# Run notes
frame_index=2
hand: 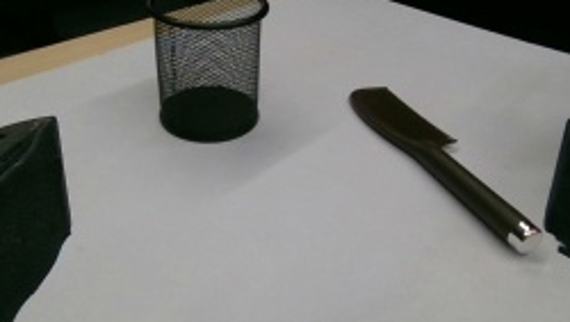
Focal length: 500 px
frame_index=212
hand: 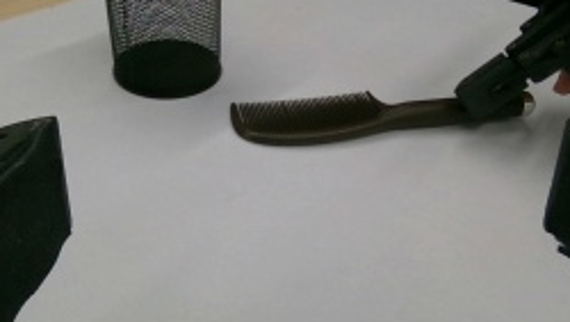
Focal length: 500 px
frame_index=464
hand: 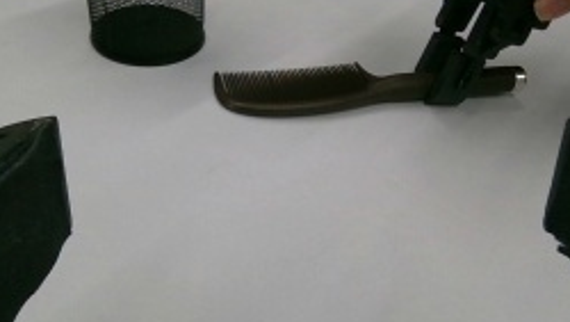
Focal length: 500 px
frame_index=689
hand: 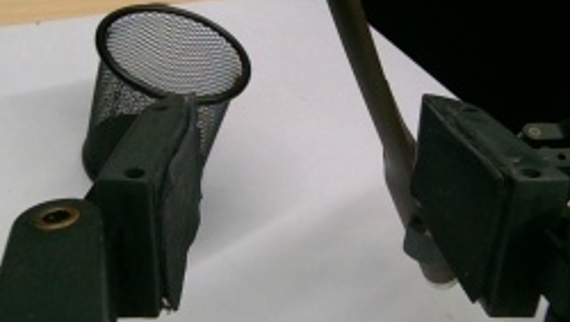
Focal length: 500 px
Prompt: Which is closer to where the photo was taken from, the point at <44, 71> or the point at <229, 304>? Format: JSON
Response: {"value": "point at <229, 304>"}

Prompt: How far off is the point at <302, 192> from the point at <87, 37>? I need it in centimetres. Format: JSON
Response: {"value_cm": 22.5}

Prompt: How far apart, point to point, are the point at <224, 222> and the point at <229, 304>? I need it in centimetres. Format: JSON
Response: {"value_cm": 5.9}

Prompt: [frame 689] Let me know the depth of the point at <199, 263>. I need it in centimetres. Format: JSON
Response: {"value_cm": 30.9}

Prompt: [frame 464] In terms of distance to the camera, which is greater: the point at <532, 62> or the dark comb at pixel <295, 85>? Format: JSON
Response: {"value": "point at <532, 62>"}

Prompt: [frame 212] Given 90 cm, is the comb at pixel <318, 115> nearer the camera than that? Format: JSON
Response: {"value": true}

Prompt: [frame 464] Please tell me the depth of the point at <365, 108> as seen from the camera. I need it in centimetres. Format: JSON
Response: {"value_cm": 33.3}

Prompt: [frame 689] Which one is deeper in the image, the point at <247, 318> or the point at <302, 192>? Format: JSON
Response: {"value": "point at <302, 192>"}

